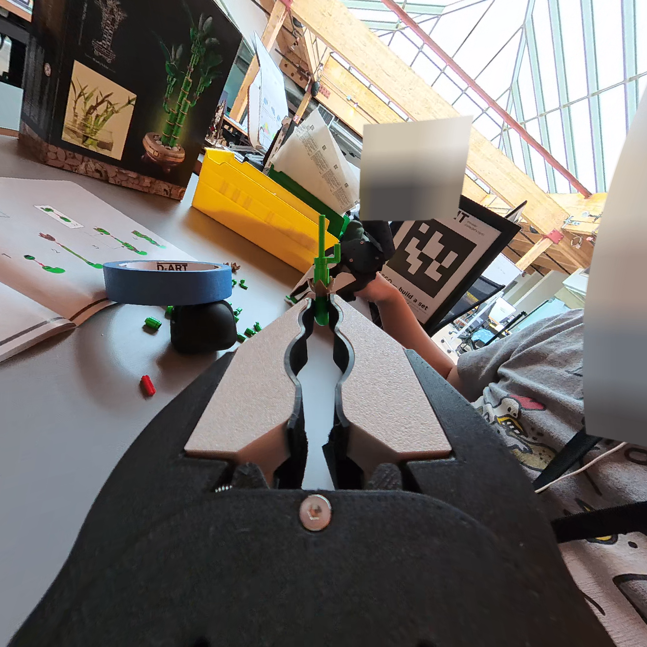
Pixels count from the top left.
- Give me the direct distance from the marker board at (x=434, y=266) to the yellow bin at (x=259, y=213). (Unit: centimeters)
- 42.6 cm
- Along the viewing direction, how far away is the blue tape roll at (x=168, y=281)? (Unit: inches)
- 7.7 in
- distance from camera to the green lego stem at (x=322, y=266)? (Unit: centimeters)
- 13.5 cm
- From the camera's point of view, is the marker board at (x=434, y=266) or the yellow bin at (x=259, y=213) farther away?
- the marker board
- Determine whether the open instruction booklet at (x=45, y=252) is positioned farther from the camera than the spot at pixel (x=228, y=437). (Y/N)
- Y
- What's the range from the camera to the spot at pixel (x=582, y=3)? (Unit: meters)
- 4.042 m
